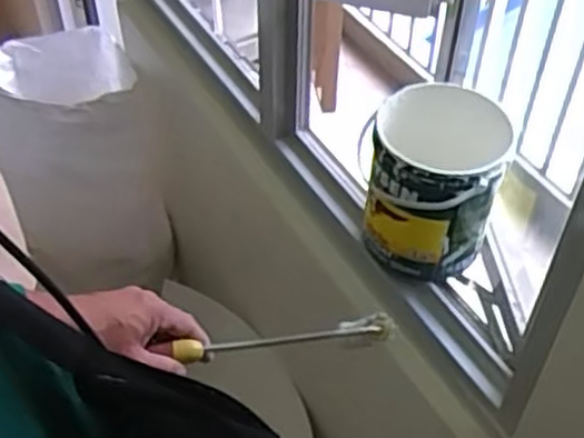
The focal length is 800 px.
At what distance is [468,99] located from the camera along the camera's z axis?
1.023m

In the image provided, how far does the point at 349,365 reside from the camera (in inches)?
43.21

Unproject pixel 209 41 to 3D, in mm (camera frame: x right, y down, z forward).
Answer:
(-152, -327, 1474)

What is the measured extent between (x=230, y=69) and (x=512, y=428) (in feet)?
2.619

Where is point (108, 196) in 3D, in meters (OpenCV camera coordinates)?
(-0.433, -0.054, 1.886)

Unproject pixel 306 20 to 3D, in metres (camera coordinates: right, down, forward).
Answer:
(0.022, -0.307, 1.237)

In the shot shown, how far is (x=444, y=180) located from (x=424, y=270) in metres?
0.162

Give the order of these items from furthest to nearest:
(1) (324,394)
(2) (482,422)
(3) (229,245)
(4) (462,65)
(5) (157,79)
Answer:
1. (3) (229,245)
2. (5) (157,79)
3. (4) (462,65)
4. (1) (324,394)
5. (2) (482,422)

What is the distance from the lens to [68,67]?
1.944 meters

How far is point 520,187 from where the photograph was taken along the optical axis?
250.7cm

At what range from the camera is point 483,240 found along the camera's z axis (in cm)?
110.3

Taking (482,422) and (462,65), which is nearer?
(482,422)

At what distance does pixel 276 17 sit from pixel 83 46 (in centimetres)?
82.2

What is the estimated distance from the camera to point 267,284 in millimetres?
1878

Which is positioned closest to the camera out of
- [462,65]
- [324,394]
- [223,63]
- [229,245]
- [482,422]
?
[482,422]

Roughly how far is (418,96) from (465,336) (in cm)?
31.7

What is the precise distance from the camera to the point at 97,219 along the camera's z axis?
6.337ft

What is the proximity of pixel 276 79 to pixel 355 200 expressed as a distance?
0.264 m

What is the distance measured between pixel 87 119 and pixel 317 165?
65.3cm

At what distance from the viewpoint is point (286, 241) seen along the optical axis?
5.743 feet

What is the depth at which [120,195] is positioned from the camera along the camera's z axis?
1872 mm

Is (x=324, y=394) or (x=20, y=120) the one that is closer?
(x=324, y=394)

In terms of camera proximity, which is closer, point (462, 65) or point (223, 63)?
point (462, 65)
